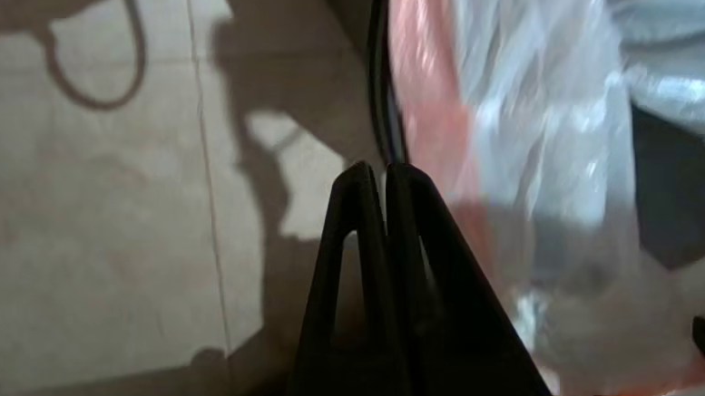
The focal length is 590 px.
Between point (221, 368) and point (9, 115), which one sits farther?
point (221, 368)

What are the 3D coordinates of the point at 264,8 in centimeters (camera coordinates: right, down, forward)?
(-6.7, -14.3, 44.8)

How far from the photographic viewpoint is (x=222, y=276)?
56.4 centimetres

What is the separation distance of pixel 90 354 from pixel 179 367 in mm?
89

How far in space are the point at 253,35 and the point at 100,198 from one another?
0.19 meters

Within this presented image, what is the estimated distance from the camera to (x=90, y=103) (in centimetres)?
45.2

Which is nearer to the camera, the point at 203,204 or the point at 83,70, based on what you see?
the point at 83,70

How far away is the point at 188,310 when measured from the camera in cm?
57.5

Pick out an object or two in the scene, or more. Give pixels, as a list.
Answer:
- bag (545, 54)

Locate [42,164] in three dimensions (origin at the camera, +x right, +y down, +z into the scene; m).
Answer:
(-0.251, -0.027, 0.468)

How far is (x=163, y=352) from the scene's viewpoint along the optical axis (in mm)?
595

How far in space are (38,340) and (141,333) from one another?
3.75 inches

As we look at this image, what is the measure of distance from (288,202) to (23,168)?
221 millimetres

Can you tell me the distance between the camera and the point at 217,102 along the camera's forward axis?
18.75 inches

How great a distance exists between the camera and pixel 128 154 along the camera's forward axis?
480mm

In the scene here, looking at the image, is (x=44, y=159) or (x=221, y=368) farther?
(x=221, y=368)

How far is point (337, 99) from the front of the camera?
498 millimetres

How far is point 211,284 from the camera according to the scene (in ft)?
1.86
